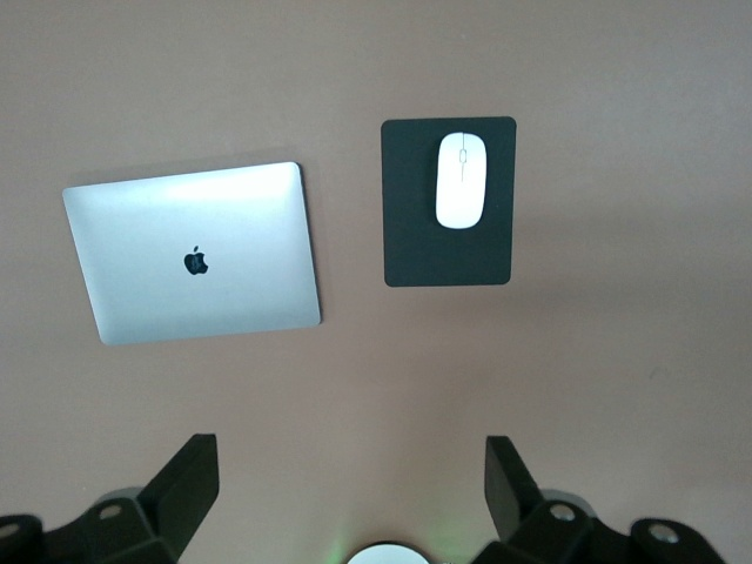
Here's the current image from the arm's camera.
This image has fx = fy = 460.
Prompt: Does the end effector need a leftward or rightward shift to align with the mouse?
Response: right

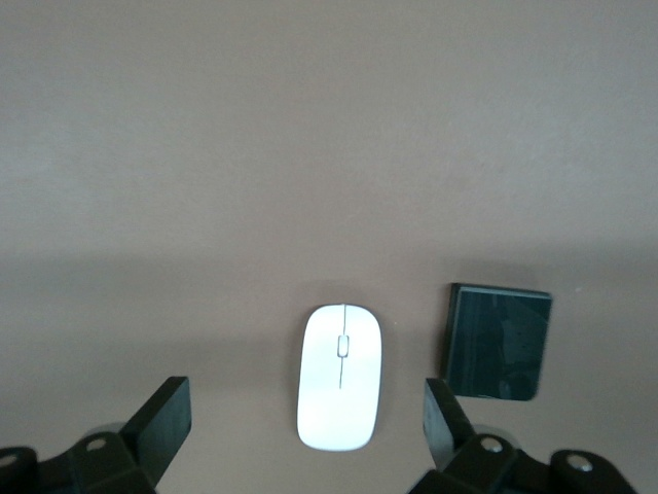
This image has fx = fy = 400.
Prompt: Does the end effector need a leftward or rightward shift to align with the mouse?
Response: right

